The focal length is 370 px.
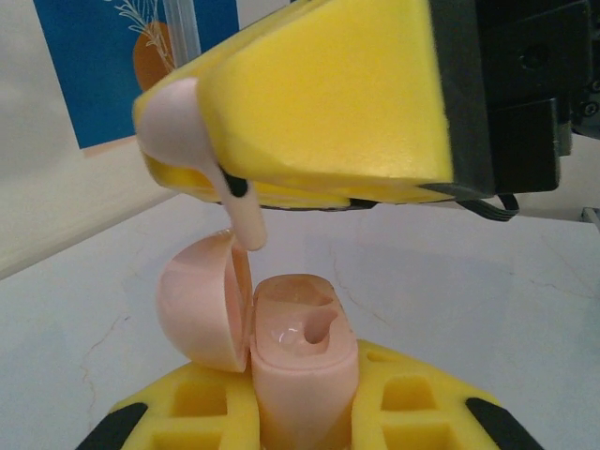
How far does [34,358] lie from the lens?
33.9 centimetres

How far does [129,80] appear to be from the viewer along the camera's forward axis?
656 mm

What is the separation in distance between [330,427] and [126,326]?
36.7 centimetres

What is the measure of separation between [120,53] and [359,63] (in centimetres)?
71.8

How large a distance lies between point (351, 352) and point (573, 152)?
2.120 feet

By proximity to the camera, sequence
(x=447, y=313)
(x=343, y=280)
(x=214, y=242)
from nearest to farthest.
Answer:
(x=214, y=242), (x=447, y=313), (x=343, y=280)

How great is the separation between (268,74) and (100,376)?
35.0 centimetres

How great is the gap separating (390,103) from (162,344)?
35.3cm

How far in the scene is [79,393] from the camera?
0.985 feet

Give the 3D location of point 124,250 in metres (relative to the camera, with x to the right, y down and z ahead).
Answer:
(-0.255, 0.038, 0.530)

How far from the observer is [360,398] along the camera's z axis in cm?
6.4

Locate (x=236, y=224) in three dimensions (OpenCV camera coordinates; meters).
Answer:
(-0.011, 0.000, 0.065)

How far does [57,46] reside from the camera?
539 millimetres

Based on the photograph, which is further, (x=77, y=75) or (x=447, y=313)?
(x=77, y=75)

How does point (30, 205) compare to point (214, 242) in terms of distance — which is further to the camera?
point (30, 205)

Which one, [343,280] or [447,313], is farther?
[343,280]

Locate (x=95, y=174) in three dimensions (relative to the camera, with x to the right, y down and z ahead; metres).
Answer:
(-0.343, -0.083, 0.612)

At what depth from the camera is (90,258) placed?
0.51 m

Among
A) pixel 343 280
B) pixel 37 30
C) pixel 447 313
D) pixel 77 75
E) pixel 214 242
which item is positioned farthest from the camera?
pixel 77 75

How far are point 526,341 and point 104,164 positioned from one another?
2.128 feet

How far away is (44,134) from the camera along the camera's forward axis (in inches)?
21.08

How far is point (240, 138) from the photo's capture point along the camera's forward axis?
5.0 centimetres

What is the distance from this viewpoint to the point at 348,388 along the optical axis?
0.06 m
